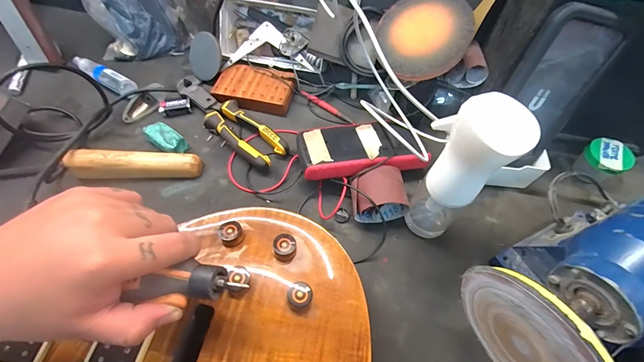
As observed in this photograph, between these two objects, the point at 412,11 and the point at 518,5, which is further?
the point at 412,11

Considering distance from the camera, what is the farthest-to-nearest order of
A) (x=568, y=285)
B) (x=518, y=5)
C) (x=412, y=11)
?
(x=412, y=11)
(x=518, y=5)
(x=568, y=285)

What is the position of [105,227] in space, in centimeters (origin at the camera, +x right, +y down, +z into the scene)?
(-14.3, 3.1, 19.7)

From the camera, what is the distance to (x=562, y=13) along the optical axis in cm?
27.7

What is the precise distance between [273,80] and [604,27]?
39.9 centimetres

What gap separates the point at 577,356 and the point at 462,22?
355 mm

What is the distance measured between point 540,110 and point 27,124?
2.307ft

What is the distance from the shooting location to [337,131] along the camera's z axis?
41.3 centimetres

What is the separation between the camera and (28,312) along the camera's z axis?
0.592 ft

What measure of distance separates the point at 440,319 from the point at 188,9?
0.57m

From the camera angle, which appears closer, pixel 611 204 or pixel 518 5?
pixel 611 204

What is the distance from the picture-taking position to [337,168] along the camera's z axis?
14.62 inches

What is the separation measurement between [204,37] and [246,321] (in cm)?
43.2

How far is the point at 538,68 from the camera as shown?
0.31m

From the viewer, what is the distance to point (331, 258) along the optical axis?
1.047ft

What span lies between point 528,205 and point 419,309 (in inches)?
8.07

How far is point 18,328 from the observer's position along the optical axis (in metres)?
0.18

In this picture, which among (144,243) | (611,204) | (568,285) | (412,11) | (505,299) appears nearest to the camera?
(144,243)

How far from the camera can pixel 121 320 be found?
0.650ft

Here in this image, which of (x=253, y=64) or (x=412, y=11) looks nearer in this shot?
(x=412, y=11)

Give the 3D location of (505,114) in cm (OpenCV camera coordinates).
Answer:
(14.2, -5.1, 23.0)

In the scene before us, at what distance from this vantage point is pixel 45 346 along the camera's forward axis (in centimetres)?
25.9

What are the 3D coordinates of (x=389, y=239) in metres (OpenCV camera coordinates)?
(0.084, 0.073, 0.374)
